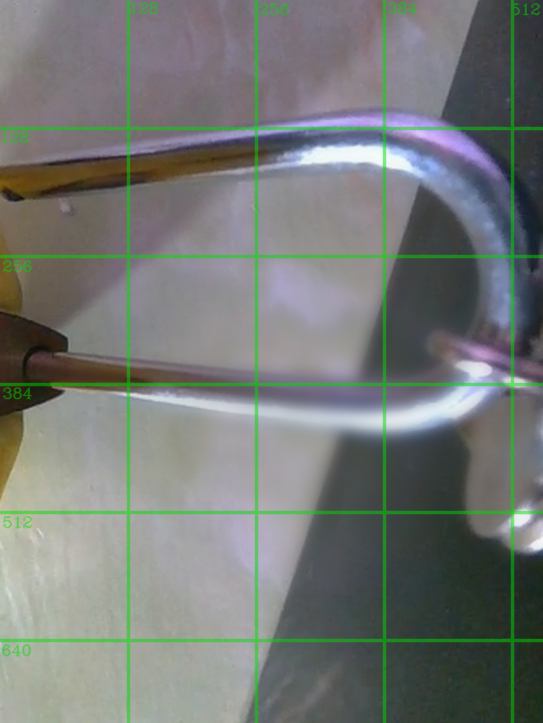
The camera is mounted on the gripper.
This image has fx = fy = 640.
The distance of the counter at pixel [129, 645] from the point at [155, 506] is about two centimetres.
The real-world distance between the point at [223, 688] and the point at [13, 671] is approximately three centimetres.
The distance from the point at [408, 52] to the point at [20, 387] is eight centimetres.
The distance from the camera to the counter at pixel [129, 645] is ten centimetres.
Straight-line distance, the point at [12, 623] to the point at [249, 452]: four centimetres.
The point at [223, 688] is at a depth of ten centimetres.
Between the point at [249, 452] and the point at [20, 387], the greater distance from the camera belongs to the point at [249, 452].
